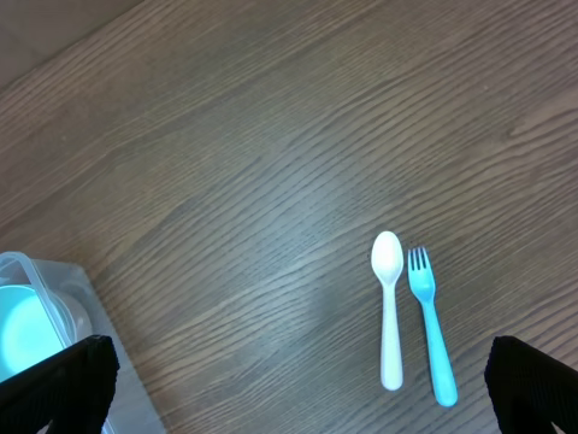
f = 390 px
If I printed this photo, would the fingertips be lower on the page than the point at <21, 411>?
No.
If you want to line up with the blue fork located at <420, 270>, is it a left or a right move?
Right.
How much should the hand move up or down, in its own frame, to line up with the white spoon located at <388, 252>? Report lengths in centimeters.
13.1 centimeters down.
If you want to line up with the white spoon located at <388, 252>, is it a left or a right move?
Right.
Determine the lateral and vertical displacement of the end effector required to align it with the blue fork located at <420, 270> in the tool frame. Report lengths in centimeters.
12.8 centimeters right, 14.8 centimeters down.
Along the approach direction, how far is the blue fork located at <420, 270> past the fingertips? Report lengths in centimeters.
27.3 centimeters.
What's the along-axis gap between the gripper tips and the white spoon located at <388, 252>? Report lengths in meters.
0.281 meters.
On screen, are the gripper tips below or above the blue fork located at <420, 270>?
Below.
